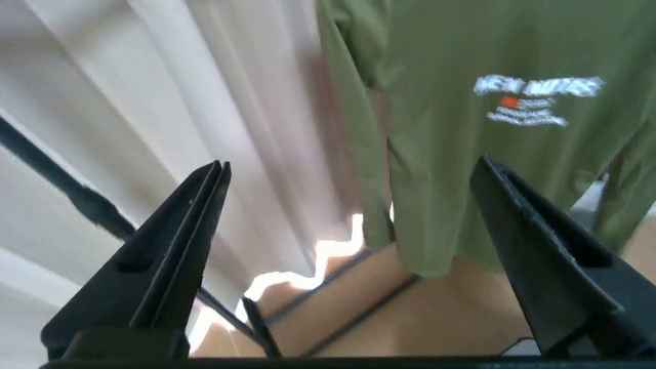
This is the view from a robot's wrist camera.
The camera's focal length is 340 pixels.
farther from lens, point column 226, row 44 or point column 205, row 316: point column 205, row 316
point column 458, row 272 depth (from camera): 43.0 inches
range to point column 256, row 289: 46.4 inches
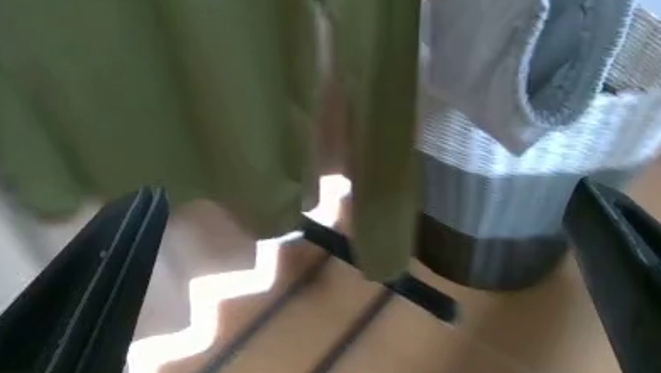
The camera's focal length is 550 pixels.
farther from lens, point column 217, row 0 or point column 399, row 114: point column 399, row 114
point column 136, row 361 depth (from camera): 39.4 inches
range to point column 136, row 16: 20.5 inches
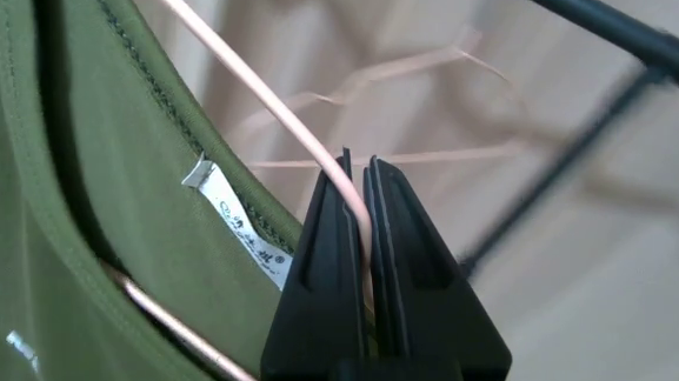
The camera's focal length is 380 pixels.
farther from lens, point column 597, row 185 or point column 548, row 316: point column 548, row 316
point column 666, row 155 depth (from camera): 19.9 inches
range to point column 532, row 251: 25.5 inches
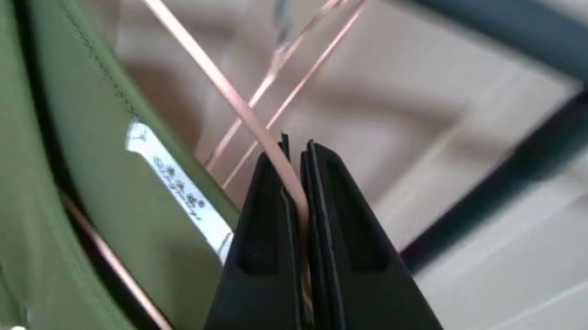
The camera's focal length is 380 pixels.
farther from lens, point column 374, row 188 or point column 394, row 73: point column 374, row 188
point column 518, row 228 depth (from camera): 21.3 inches
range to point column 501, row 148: 17.6 inches
